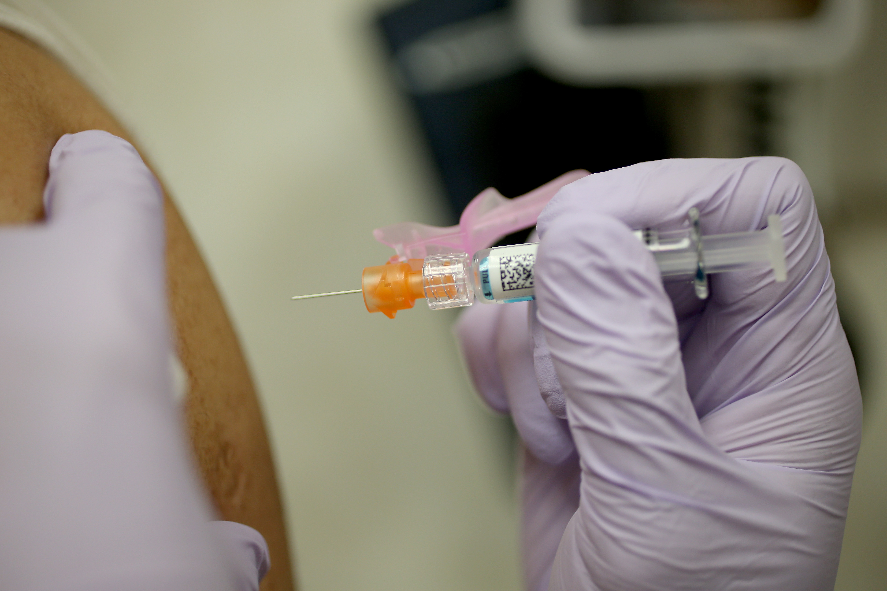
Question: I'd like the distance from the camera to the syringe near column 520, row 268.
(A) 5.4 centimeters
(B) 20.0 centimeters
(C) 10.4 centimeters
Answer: C

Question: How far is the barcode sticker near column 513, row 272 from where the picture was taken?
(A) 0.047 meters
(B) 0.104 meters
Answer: B

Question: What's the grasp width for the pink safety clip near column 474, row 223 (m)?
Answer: 0.009 meters

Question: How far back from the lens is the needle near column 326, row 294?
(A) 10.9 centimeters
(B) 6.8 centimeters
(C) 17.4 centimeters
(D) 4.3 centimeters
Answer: A

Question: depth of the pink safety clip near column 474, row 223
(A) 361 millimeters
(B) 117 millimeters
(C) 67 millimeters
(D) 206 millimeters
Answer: B

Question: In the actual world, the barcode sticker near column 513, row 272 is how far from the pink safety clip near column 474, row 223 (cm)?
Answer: 1.8 centimeters

